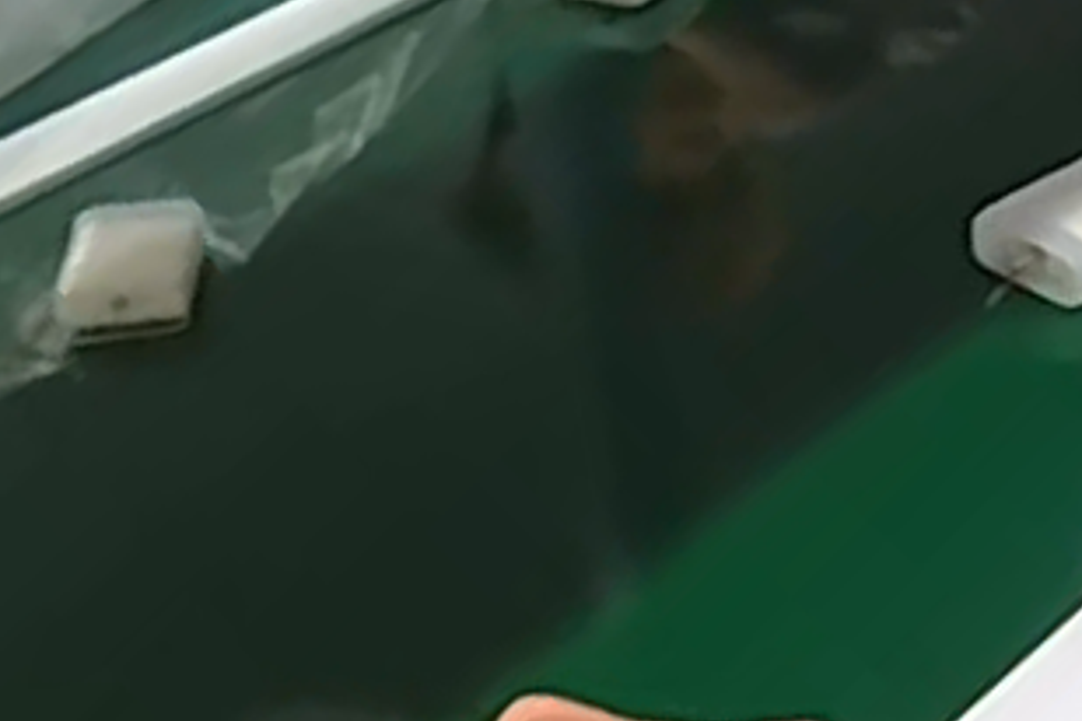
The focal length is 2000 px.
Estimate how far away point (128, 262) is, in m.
0.622
